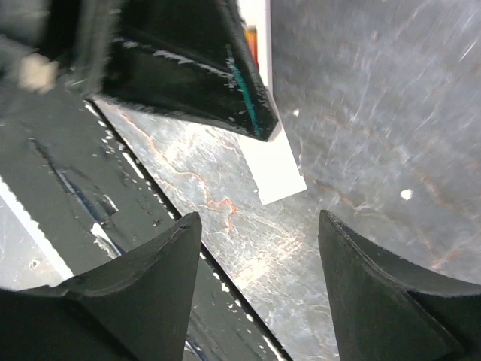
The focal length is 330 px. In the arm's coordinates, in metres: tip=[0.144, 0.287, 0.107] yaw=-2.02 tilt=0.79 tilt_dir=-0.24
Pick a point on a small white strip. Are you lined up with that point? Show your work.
Small white strip: pixel (30, 225)
Spot straight below the gripper: (287, 188)
Offset right in the picture ≈ -0.235 m
Offset up in the picture ≈ -0.039 m
Picture right, in the arm's axes = (cos(yaw), sin(yaw)) = (cos(-2.02), sin(-2.02)) = (-0.434, -0.901)
Picture up, in the arm's axes = (-sin(yaw), cos(yaw)) = (0.901, -0.434)
Move = offset right × picture right + offset up × picture up = -0.235 × (-0.434, -0.901) + (-0.039) × (0.901, -0.434) = (0.067, 0.229) m
Target = tip + move = (0.144, 0.287) + (0.067, 0.229) = (0.211, 0.516) m
Length of the move = √(0.067² + 0.229²) = 0.239 m
Lined up (within 0.02 m)? 0.239 ≥ 0.02, so no
